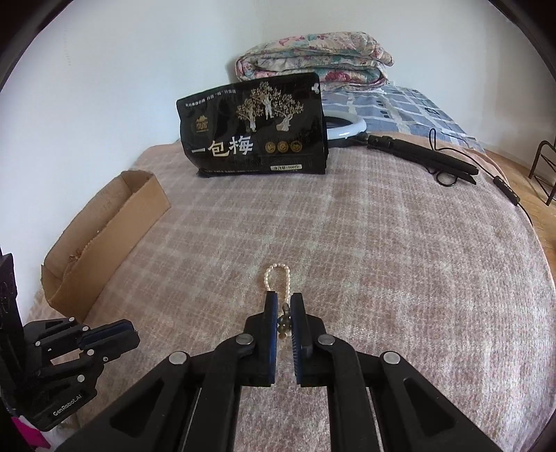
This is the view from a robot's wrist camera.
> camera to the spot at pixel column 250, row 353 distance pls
It's about 7.4 cm away.
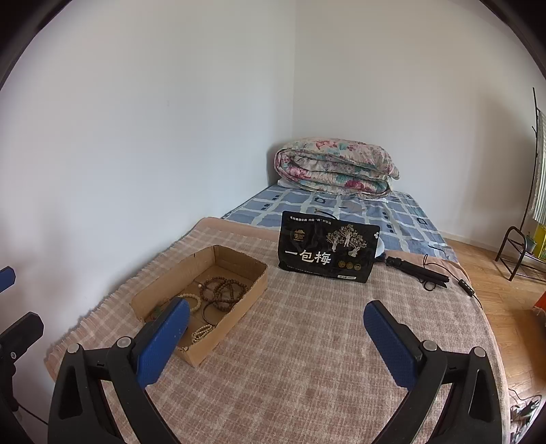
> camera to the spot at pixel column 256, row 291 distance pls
It's about 41.5 cm away.
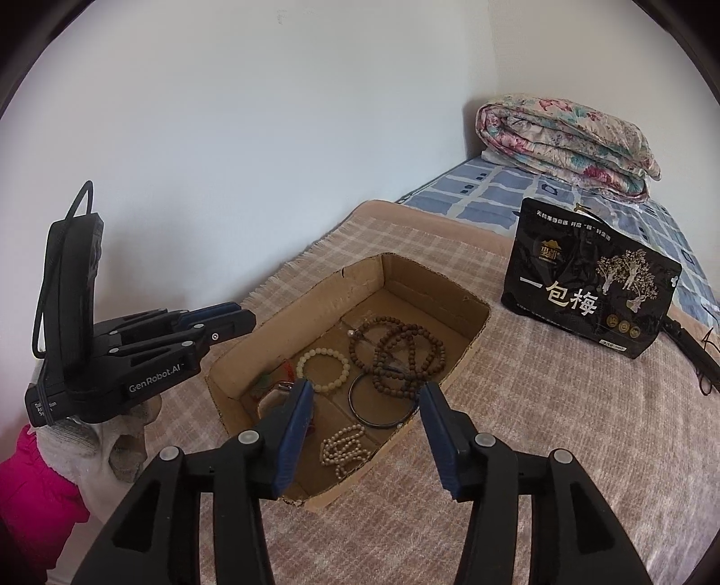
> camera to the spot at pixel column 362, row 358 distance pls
It's about 31.0 cm away.
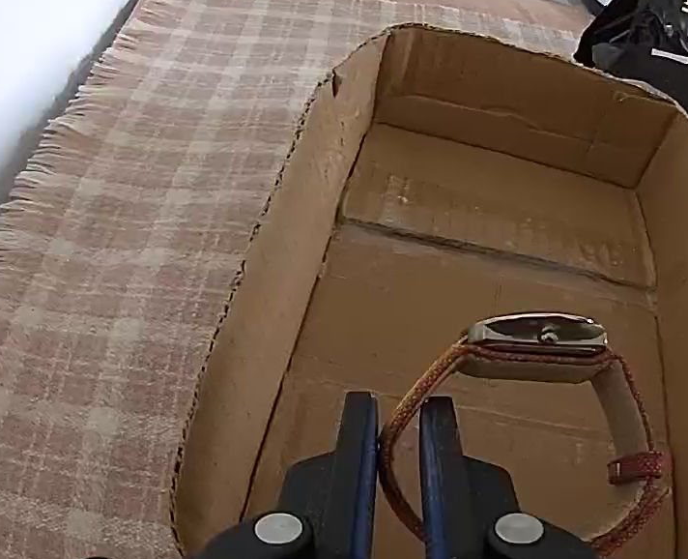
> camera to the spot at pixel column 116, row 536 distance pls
It's about 17.7 cm away.
